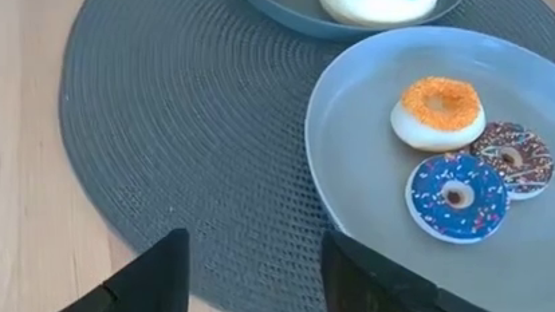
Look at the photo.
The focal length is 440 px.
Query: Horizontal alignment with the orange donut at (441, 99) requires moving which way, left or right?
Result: right
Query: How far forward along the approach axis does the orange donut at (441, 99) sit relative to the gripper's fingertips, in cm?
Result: around 15.5 centimeters
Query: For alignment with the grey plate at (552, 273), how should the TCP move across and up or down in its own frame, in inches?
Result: right: 6.5 inches, down: 2.6 inches
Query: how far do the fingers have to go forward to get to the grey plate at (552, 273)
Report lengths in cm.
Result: around 10.0 centimeters
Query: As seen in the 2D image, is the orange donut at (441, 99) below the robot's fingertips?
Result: no
